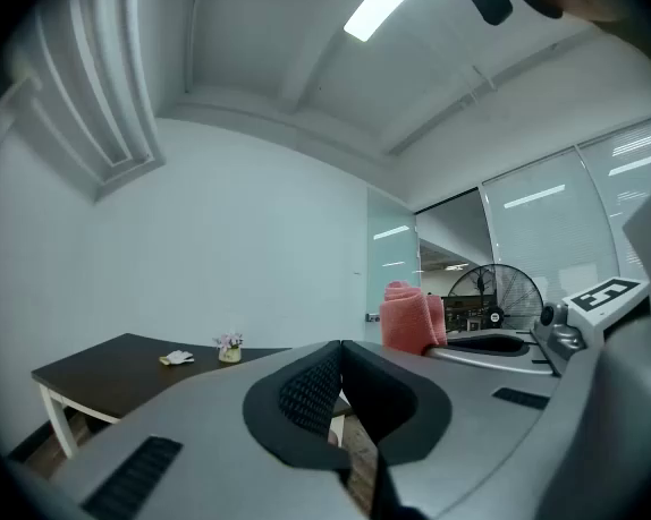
Pick the nearer of the cloth at (412, 315) and the surface at (230, 355).
=> The cloth at (412, 315)
how much deeper in the frame is the surface at (375, 150) than the surface at (352, 100)
=> 2.0 ft
Work out which of the surface at (381, 281) and the surface at (229, 365) is closer to the camera.
=> The surface at (229, 365)
Where along the depth axis is the surface at (328, 361), counting from the camera?
=> 0.3 ft
How much distance separates the camera from the surface at (302, 171)?
=> 5.5 ft
